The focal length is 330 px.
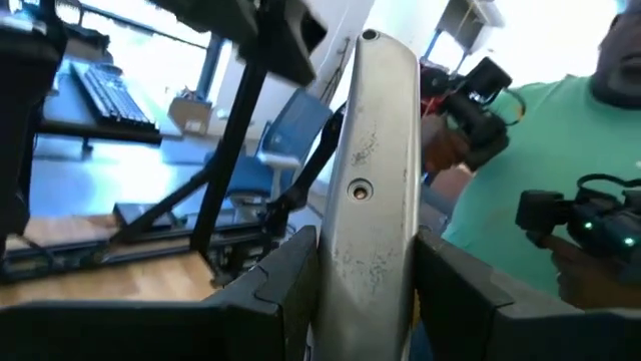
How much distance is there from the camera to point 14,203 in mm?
489

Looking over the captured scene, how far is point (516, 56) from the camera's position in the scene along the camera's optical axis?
13.722 feet

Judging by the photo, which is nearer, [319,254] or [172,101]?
[319,254]

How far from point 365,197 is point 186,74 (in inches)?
134.38

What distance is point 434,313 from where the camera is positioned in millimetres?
77

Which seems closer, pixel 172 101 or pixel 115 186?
pixel 115 186

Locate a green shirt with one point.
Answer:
[531,161]

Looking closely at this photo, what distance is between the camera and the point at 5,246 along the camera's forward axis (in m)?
0.52

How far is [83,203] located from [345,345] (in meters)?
2.20

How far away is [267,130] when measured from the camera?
90.12 inches

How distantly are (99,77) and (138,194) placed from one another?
3.900ft

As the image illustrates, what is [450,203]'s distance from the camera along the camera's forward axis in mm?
2335

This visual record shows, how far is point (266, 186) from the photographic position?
1851mm

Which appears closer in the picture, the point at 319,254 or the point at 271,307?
the point at 271,307

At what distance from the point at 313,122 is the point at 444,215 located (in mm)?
1165

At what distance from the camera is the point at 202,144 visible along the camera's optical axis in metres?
3.16

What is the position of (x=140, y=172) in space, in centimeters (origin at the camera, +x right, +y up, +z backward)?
(-130.6, 7.6, -230.2)

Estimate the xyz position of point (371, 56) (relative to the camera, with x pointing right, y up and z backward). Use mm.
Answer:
(19, 51, -129)
